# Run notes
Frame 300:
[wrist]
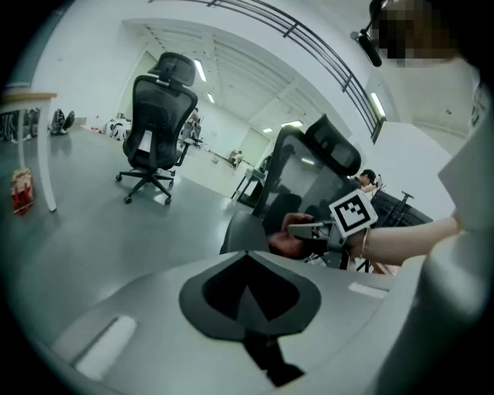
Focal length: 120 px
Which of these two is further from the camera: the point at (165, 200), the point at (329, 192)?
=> the point at (165, 200)
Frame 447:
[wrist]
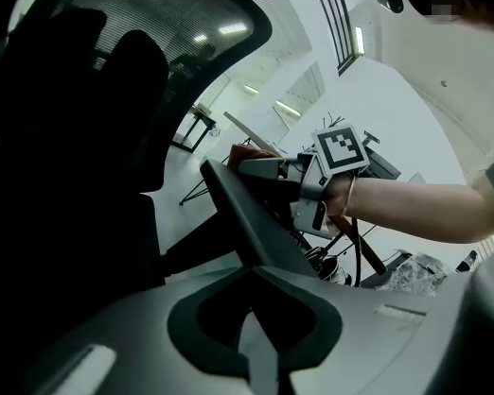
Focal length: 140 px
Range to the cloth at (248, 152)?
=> 0.233 m
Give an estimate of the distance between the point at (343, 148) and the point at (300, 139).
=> 2.394 m
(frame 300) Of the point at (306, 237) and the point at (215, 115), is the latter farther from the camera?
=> yes
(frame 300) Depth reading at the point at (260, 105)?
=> 3.224 m
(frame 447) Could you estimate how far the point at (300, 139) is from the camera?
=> 2.225 m
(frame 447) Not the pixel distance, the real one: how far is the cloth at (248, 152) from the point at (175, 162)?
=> 1.485 m
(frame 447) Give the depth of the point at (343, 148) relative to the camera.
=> 0.158 m
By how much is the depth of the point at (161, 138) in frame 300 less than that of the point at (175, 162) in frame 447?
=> 0.738 m
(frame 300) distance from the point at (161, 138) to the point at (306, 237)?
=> 1.047 m
